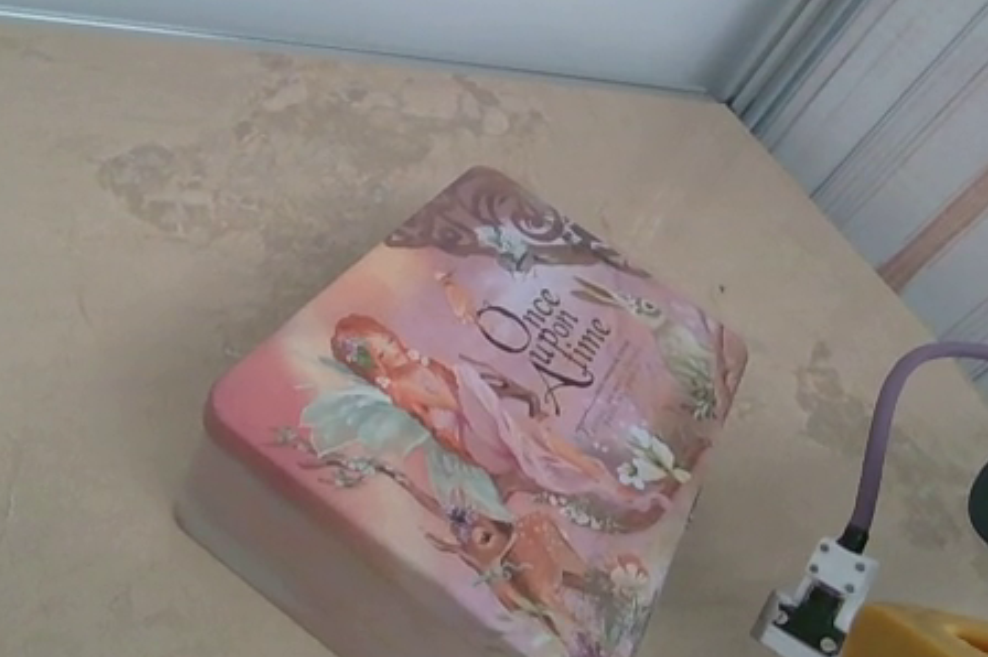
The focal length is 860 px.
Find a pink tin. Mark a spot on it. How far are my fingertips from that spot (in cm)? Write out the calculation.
Where the fingertips would meet: at (404, 649), depth ≈ 9.4 cm
Pink tin: at (446, 468), depth ≈ 32.7 cm
Ahead = object depth - fingertip depth = 32.7 - 9.4 = 23.3 cm
Right of the fingertips ≈ 1.8 cm
Down from the fingertips ≈ 1.6 cm
Straight-line distance = √(ahead² + right² + down²) = √(23.3² + 1.8² + 1.6²) = 23.4 cm
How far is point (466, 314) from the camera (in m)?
0.392
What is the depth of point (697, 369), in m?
0.427
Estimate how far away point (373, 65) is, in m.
0.682
